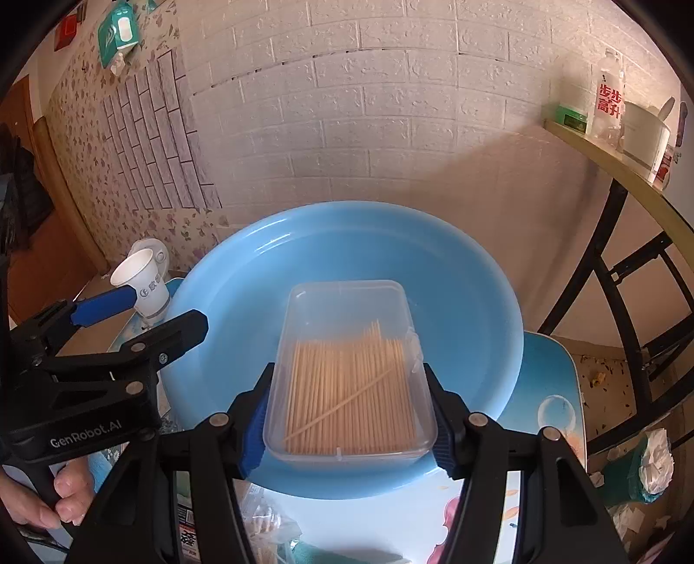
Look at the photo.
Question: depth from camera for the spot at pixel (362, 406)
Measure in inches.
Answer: 4 inches

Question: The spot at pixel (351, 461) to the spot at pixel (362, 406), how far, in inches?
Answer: 1 inch

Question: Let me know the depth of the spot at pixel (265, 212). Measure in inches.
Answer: 30 inches

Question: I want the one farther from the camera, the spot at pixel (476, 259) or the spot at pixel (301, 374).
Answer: the spot at pixel (476, 259)

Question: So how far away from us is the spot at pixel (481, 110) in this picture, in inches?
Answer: 15 inches

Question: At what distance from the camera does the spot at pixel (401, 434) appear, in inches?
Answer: 3 inches

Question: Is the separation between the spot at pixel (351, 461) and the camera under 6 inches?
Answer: yes

